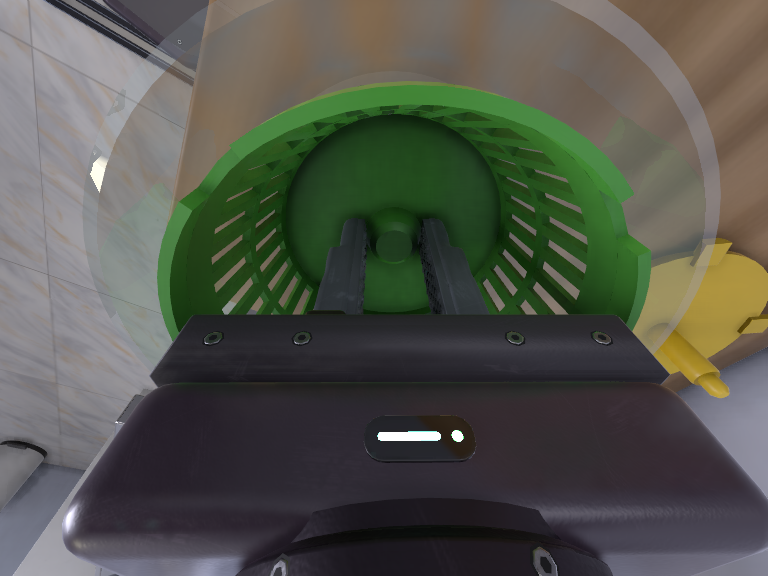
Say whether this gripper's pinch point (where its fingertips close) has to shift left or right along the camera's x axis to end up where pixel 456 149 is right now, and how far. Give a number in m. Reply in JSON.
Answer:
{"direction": "right", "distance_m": 0.028}

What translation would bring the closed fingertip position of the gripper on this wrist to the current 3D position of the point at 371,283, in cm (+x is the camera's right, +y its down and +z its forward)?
(-1.2, 2.5, 2.1)

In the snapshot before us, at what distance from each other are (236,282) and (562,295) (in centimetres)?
13.0

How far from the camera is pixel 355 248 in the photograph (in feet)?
0.430

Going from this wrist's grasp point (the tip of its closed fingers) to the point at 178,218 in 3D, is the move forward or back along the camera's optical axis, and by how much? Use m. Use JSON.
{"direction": "back", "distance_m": 0.091}

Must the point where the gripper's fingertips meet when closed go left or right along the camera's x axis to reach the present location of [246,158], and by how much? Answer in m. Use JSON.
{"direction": "left", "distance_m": 0.038}

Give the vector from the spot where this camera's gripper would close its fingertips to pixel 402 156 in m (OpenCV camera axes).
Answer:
(0.004, -0.032, -0.022)

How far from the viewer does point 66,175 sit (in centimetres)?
94.5

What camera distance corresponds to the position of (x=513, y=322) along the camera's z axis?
7.7 centimetres

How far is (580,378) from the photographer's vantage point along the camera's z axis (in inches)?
2.57

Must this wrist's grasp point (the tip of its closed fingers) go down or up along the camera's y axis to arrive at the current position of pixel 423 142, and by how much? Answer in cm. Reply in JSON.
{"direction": "up", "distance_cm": 3.7}

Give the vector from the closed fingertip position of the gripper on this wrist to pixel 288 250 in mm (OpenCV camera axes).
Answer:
(-56, 7, 3)

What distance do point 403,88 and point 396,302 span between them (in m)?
0.144

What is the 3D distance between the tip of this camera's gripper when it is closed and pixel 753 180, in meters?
0.205

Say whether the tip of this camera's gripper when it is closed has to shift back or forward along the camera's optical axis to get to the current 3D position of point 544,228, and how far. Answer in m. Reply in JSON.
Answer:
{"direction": "back", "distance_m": 0.039}

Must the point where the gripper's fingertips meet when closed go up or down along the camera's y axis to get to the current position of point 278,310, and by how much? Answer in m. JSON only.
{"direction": "down", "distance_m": 0.039}

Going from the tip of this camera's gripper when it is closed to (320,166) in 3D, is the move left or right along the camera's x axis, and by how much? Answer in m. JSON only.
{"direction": "left", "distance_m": 0.034}

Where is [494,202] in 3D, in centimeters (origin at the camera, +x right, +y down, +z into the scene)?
(5.5, -4.3, 15.3)

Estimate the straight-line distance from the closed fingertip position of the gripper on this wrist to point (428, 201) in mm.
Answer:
25

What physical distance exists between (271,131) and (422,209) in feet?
0.341
